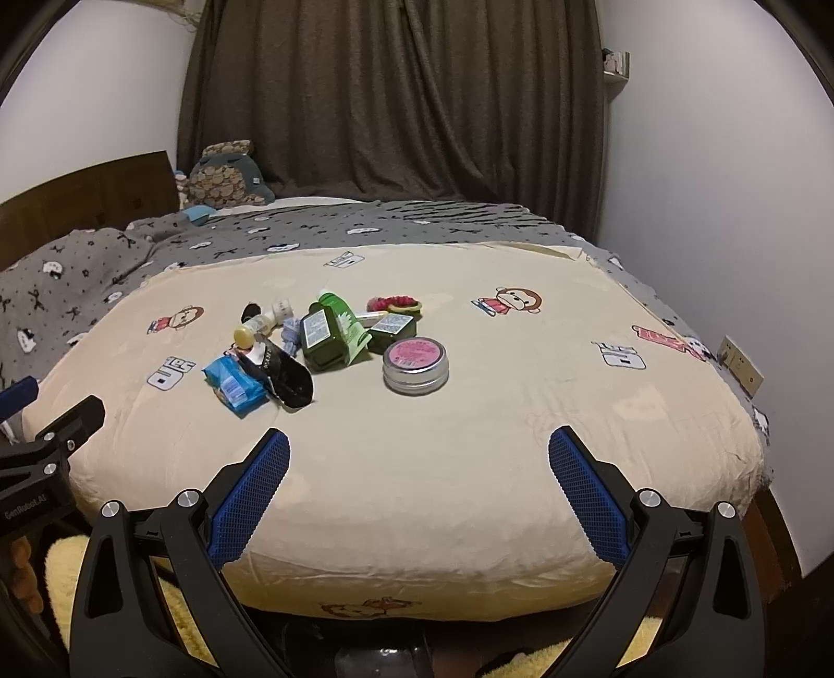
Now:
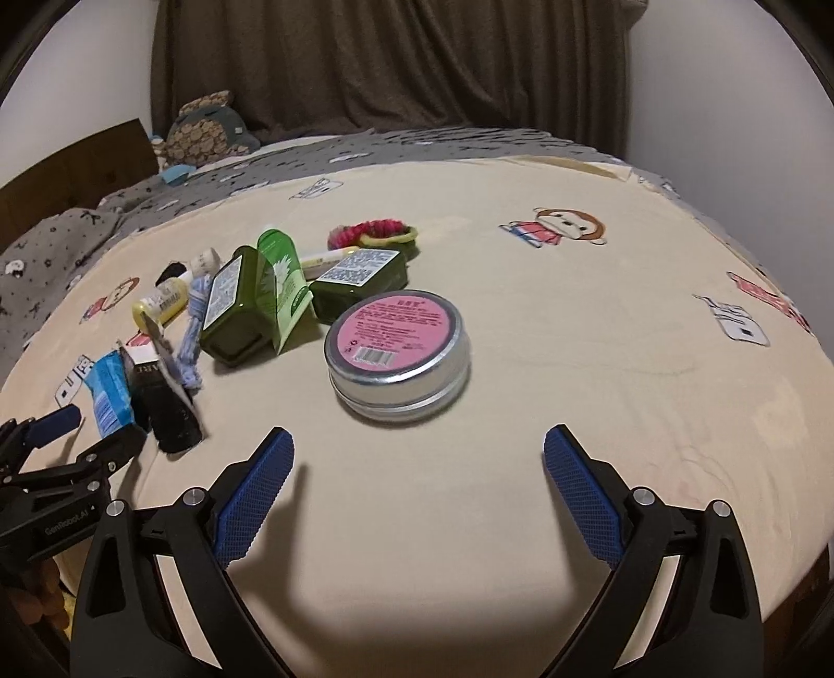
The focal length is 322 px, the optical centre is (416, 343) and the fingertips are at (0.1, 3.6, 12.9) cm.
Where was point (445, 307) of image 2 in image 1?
[438, 345]
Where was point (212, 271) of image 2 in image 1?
[289, 314]
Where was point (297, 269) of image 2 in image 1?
[357, 322]
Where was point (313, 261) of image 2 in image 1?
[362, 317]
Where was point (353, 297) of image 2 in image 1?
[391, 339]
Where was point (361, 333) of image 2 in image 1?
[400, 354]
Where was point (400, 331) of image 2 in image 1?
[417, 354]
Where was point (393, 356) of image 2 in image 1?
[416, 363]
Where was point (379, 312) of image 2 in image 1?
[407, 346]
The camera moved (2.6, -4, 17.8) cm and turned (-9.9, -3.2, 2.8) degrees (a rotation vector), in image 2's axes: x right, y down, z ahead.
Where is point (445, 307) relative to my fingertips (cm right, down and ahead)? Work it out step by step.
In image 1: (438, 345)
Lens distortion: small
Without the rotation = (438, 345) rotated by (9.9, 3.2, -2.8) degrees = (455, 287)
Parallax in y = 287 - 307 = -20 px
Pixels from centre = 287 - 343 = -56 px
Depth = (focal length * move down - pixels from centre * move ahead) / parallax = (322 * (-4) - (-56) * 17.8) / (-20) = (-1288 - (-996.8)) / (-20) = -291.2 / (-20) = 14.6 cm
Right of the camera = (x - centre x) * depth / focal length = (445 - 416) * 14.6 / 322 = 1.3 cm
Down from the camera = (y - centre y) * depth / focal length = (307 - 343) * 14.6 / 322 = -1.6 cm
From the fingertips = (right, down, depth) - fingertips = (1.3, -1.6, 14.6) - (0.1, 3.6, 12.9) = (1.2, -5.2, 1.7) cm
Between the fingers? no
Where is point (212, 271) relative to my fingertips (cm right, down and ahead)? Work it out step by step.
In image 1: (289, 314)
Lens distortion: too large to triangulate
Depth ≈ 24.8 cm
Right of the camera ≈ -18.8 cm
Down from the camera ≈ -6.6 cm
From the fingertips = (right, down, depth) - fingertips = (-18.8, -6.6, 24.8) - (0.1, 3.6, 12.9) = (-18.9, -10.2, 11.9) cm
Between the fingers? no
